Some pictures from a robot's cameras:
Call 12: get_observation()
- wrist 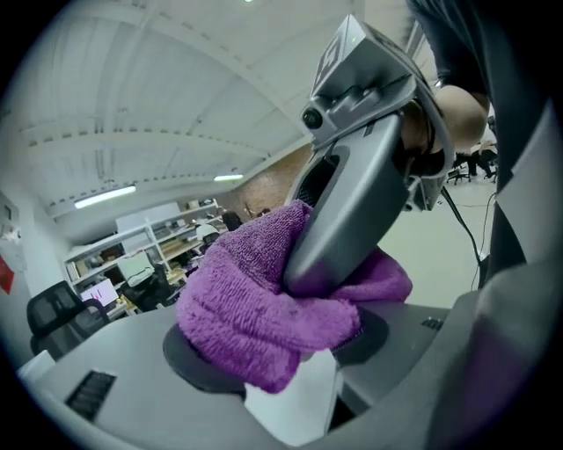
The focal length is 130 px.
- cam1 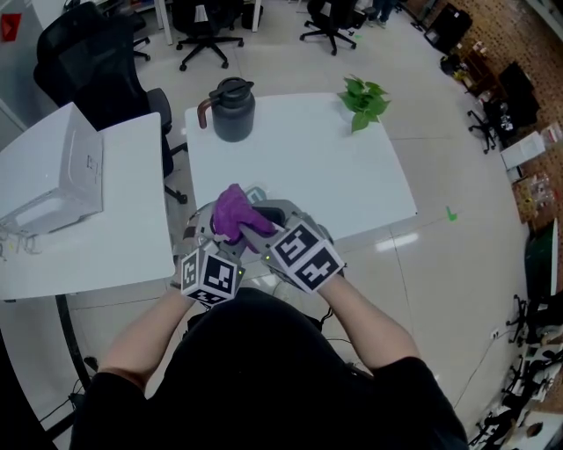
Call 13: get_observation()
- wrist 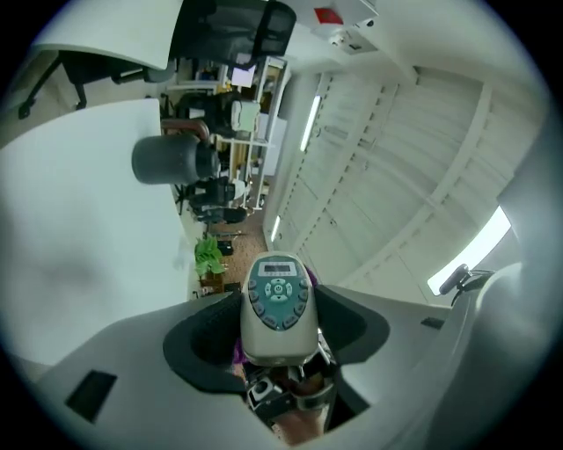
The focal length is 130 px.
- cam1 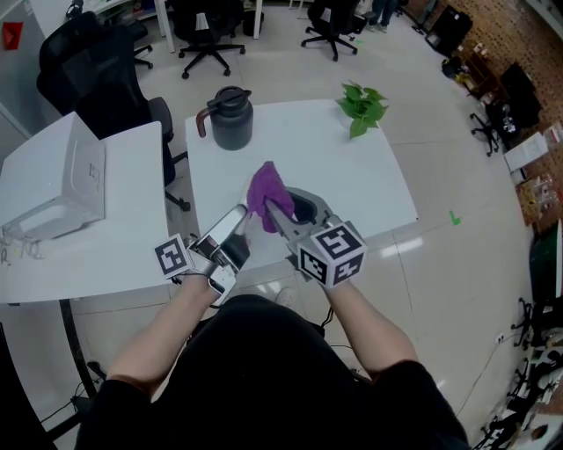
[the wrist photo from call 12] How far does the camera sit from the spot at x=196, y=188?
The estimated depth of the spot at x=196, y=188 from the camera is 12.7 feet.
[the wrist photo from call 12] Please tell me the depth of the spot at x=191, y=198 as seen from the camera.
The spot at x=191, y=198 has a depth from the camera of 12.8 feet.
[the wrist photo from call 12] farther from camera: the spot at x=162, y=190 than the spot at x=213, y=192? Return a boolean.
False
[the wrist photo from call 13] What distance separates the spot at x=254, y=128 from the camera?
Along the camera's viewing axis, the spot at x=254, y=128 is 4.0 feet out.
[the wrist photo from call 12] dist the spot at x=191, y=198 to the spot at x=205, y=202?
Between the spot at x=191, y=198 and the spot at x=205, y=202, the distance is 3.0 feet.
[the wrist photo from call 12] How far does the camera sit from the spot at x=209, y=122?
The camera sees the spot at x=209, y=122 at a depth of 6.3 feet.
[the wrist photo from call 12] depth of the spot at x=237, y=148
The distance from the camera to the spot at x=237, y=148 is 10.3 feet.
